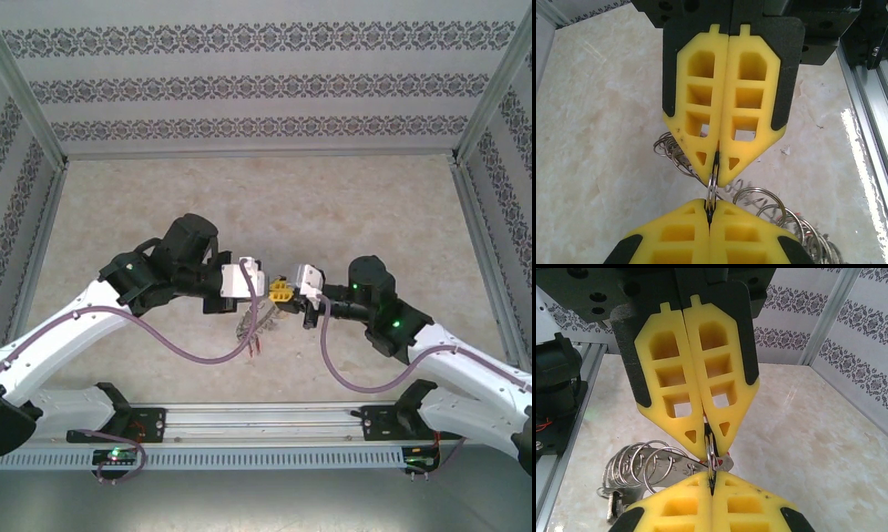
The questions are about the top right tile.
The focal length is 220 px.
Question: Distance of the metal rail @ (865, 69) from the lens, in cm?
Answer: ~32.4cm.

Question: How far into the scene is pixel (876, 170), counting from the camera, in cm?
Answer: ~27.5cm.

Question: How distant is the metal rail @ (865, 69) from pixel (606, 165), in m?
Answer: ~0.472m.

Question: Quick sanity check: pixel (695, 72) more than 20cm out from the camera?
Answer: No.

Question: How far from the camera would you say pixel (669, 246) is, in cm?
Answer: ~5.9cm.

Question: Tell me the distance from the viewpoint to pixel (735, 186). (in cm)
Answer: ~32.4cm.

